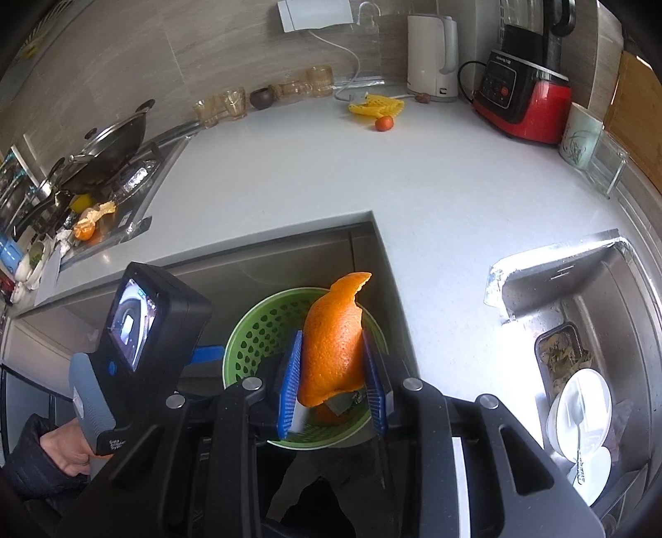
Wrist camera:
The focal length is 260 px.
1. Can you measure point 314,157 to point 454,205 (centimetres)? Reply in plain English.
About 23.9cm.
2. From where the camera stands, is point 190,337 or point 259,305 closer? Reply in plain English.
point 190,337
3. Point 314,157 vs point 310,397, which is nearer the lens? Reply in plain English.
Point 310,397 is closer to the camera.
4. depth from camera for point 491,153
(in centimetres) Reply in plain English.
35.8cm from the camera.
